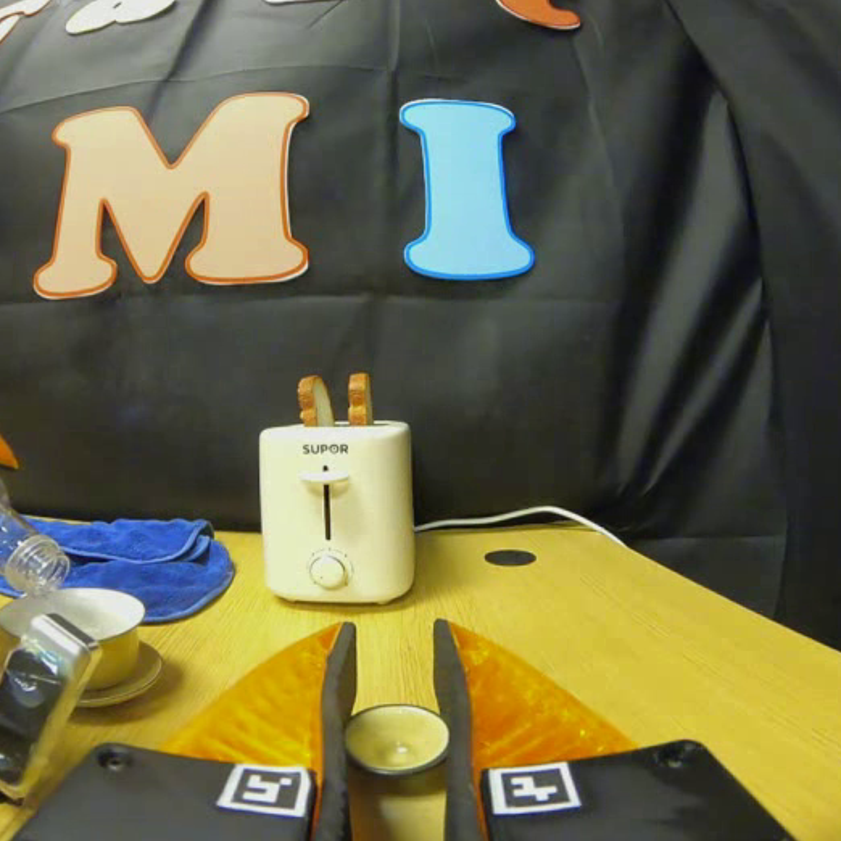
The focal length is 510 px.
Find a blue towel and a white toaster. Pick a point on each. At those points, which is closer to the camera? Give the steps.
Blue towel: at (160, 559), depth ≈ 47.2 cm
White toaster: at (331, 468), depth ≈ 42.0 cm
Comparison: 42.0 < 47.2
Closer: white toaster
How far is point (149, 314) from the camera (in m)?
0.62
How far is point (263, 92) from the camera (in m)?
0.61
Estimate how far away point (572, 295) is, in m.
0.65
